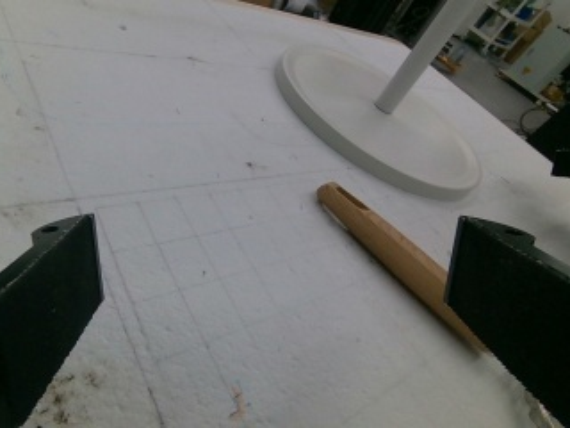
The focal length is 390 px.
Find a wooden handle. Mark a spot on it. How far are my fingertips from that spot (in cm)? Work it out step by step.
Where the fingertips would meet: at (268, 239), depth: about 11.4 cm
Wooden handle: at (417, 271), depth: about 20.5 cm
Forward = object depth - fingertip depth = 20.5 - 11.4 = 9.1 cm
Right of the fingertips: about 8.8 cm
Down from the fingertips: about 2.3 cm
Total distance = sqrt(forward^2 + right^2 + down^2) = sqrt(9.1^2 + 8.8^2 + 2.3^2) = 12.9 cm
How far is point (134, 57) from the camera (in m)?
0.269
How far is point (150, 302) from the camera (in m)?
0.150
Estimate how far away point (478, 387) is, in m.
0.187
